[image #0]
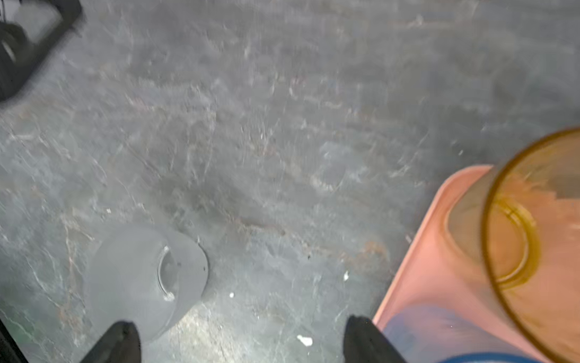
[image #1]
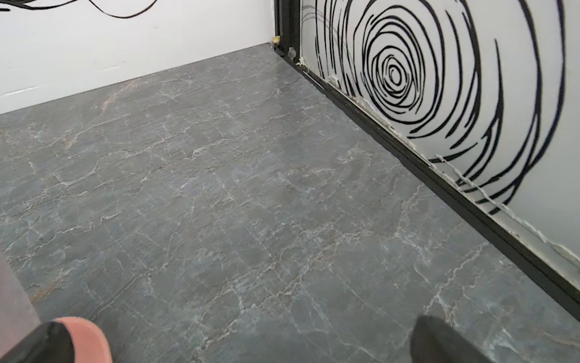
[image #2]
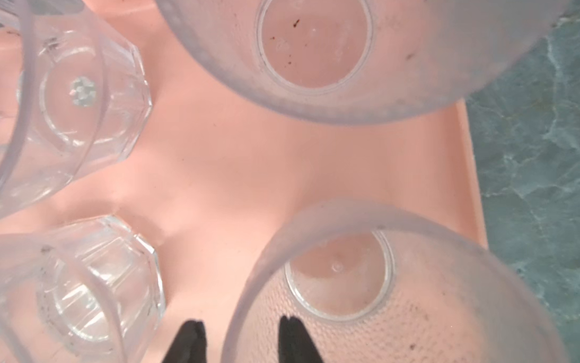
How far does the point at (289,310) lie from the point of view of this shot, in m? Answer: 0.160 m
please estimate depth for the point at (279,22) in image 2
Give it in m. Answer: 0.150 m
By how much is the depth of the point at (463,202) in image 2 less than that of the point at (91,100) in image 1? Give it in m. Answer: 0.242 m
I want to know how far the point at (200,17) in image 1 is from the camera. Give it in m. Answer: 0.467 m
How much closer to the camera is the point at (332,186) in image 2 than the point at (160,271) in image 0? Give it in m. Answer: 0.069 m
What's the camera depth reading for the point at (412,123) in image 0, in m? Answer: 0.293 m
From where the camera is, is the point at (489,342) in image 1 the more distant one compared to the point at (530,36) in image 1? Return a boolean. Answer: false
